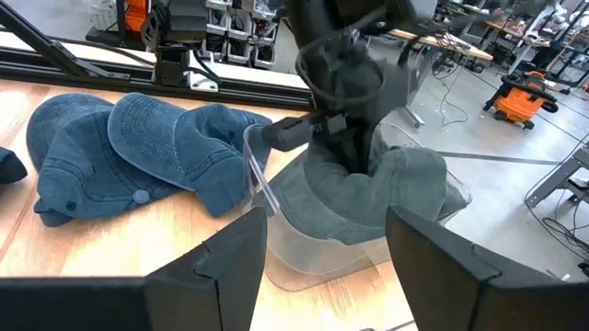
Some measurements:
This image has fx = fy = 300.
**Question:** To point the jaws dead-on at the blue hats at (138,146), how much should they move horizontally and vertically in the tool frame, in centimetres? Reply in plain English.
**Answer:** The alignment correction needed for the blue hats at (138,146) in the gripper's own frame is 19.8 cm left and 4.5 cm down.

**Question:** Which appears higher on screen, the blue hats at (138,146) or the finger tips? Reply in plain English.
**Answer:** In the picture, the blue hats at (138,146) appears higher than the finger tips.

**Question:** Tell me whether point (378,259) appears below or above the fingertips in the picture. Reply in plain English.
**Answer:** In the picture, point (378,259) is below the fingertips.

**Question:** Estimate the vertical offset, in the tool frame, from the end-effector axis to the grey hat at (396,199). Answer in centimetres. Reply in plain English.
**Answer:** The TCP, moving up or down in the gripper's own frame to center on the grey hat at (396,199), needs to go 8.0 cm down.

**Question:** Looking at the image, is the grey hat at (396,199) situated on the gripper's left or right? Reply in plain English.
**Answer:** To line up with the grey hat at (396,199), the gripper must shift right.

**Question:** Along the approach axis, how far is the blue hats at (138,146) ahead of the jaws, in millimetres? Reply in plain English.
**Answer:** Counting only the direction the gripper points, the blue hats at (138,146) is ahead of the jaw tips by 241 mm.

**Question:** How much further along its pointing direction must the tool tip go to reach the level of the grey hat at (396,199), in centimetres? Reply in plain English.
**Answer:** The axial distance from the jaws to the grey hat at (396,199) is 17.4 cm.

